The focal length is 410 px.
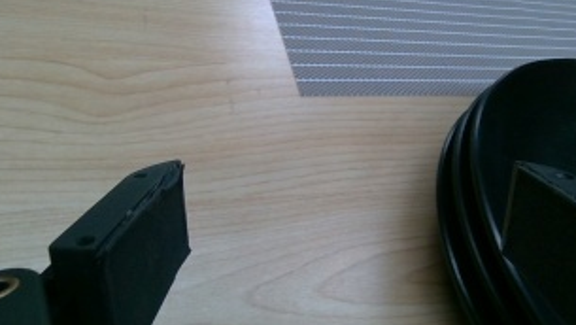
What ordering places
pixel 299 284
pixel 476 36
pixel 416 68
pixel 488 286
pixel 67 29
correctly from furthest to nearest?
pixel 476 36
pixel 416 68
pixel 67 29
pixel 299 284
pixel 488 286

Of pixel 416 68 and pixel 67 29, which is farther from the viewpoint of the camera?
pixel 416 68

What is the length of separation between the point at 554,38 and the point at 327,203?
0.270 metres

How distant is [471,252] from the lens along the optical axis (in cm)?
14.0

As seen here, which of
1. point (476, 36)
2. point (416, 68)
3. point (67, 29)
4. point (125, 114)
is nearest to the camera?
point (125, 114)

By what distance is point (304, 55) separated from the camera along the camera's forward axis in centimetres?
24.7

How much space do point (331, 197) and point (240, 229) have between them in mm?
45

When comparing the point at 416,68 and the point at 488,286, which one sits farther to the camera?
the point at 416,68

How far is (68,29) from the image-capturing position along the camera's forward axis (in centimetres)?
22.3

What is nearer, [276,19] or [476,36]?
[276,19]

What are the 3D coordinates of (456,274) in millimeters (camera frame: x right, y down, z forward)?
(61, 41, 146)

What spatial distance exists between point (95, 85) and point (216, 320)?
0.128 metres

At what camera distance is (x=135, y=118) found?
195 mm

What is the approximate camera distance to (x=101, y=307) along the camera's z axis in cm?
6.6

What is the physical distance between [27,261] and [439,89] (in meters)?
0.228

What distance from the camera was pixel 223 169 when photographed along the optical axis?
188 millimetres

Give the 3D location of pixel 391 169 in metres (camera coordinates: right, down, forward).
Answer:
(0.053, 0.003, 0.206)

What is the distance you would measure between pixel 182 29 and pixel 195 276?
14.8cm

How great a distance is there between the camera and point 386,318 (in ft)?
0.523

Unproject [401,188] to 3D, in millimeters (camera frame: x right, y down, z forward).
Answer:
(56, 13, 200)

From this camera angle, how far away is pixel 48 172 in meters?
0.171

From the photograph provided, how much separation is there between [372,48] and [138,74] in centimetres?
14.4

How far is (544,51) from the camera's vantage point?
12.07 inches
